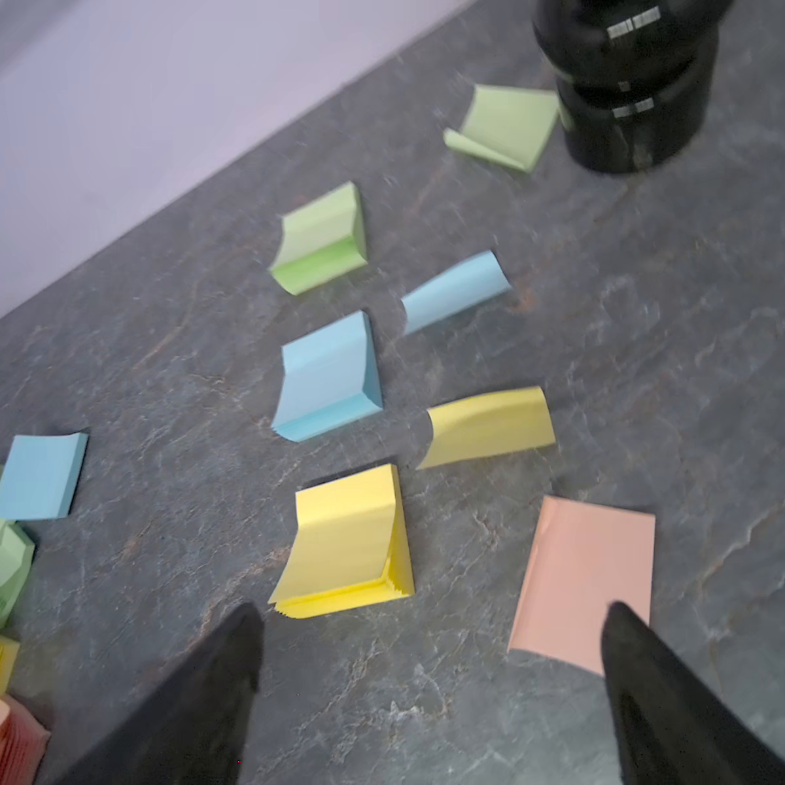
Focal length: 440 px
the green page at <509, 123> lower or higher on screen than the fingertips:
Higher
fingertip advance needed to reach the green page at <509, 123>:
13 inches
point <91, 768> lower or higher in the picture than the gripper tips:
Lower
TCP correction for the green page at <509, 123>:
Right: 2 inches, then up: 4 inches
